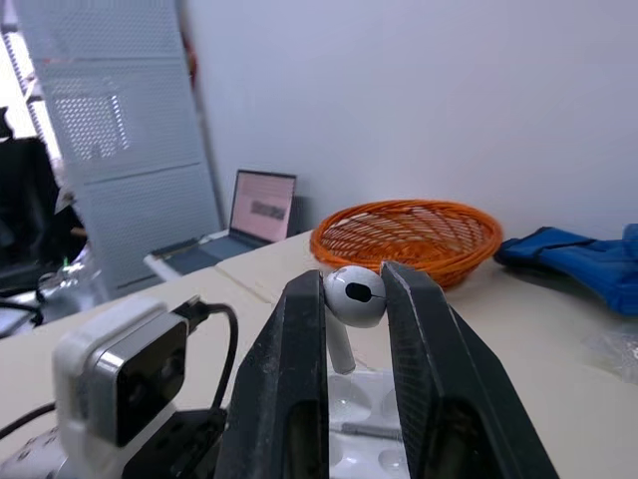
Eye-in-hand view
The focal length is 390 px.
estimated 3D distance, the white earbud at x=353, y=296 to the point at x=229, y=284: 57.9 centimetres
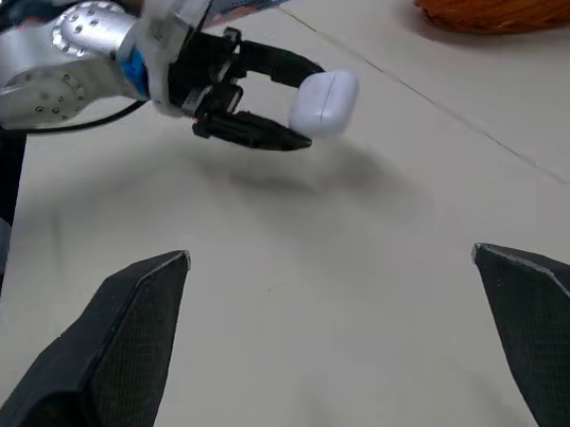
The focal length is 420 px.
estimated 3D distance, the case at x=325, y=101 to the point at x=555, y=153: 18.1 centimetres
